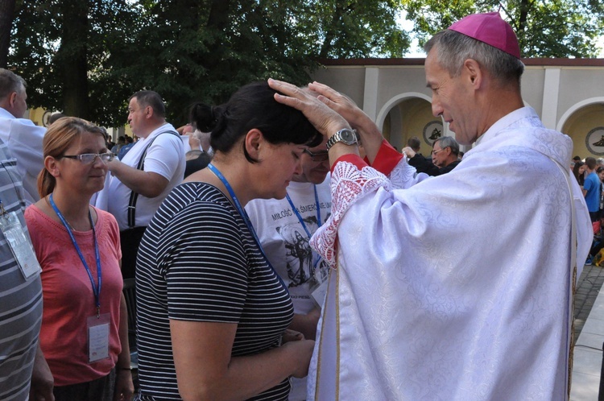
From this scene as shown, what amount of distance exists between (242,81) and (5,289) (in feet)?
59.6

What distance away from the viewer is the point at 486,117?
79.4 inches

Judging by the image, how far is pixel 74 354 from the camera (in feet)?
8.68

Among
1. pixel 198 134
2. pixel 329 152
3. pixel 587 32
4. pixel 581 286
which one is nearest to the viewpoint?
pixel 329 152

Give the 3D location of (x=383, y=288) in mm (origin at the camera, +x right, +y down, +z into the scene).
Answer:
(224, 242, 1715)

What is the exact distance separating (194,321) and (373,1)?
2268 cm

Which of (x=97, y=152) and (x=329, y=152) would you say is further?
(x=97, y=152)

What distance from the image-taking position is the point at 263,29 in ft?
68.4

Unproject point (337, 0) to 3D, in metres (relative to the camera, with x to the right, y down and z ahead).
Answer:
(1.29, -7.20, 22.48)

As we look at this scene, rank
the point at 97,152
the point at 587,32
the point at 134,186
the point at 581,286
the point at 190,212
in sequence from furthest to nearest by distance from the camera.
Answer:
the point at 587,32
the point at 581,286
the point at 134,186
the point at 97,152
the point at 190,212

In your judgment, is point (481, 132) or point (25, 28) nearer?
point (481, 132)

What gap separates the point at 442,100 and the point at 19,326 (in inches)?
57.7

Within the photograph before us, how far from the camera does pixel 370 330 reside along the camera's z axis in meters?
1.76

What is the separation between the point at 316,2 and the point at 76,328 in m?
19.1

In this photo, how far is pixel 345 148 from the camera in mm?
1878

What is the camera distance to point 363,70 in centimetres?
2236

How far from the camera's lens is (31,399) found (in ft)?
7.50

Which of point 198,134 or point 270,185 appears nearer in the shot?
point 270,185

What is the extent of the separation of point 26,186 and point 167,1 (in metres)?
17.2

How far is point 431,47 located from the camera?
6.79 ft

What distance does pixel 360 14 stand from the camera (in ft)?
74.2

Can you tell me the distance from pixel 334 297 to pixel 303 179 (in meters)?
0.62

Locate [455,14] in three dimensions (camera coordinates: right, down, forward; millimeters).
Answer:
(6621, -8011, 26953)
